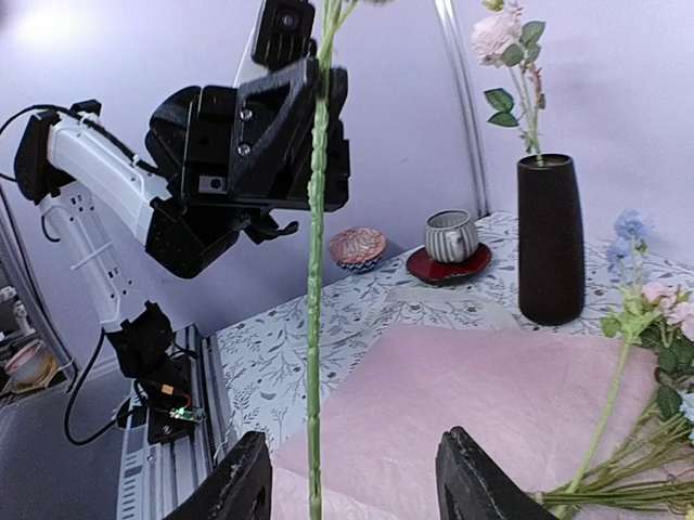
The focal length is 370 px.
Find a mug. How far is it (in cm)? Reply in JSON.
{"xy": [451, 241], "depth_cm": 60.4}
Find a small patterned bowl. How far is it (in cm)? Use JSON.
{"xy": [358, 248], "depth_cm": 74.0}
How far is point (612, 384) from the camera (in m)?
0.313
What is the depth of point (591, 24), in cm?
43.3
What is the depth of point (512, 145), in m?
0.736
